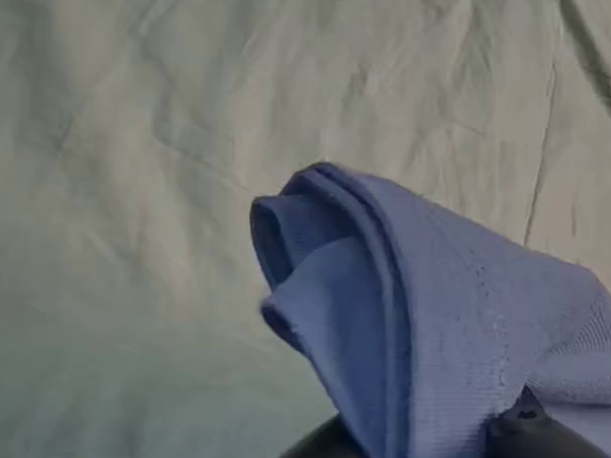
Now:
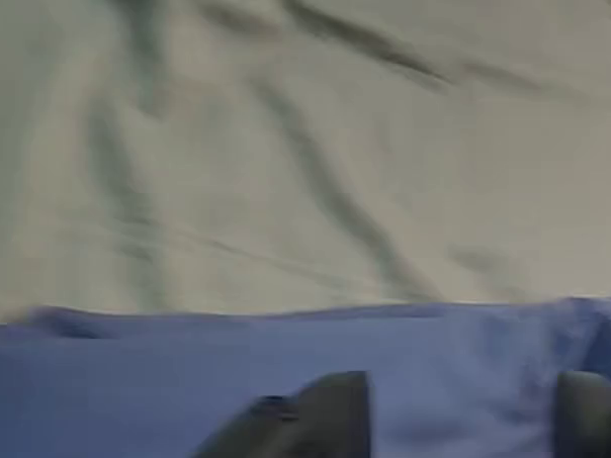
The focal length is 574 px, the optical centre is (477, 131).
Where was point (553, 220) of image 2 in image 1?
out of view
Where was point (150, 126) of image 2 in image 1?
out of view
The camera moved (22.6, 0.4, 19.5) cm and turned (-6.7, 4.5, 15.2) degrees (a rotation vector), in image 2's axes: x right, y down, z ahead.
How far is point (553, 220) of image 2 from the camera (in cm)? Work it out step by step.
Same point in image 1: out of view, so can't triangulate
Depth by eye ≈ 26.4 cm
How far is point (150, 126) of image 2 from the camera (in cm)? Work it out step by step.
Same point in image 1: out of view, so can't triangulate
Depth by eye ≈ 18.2 cm
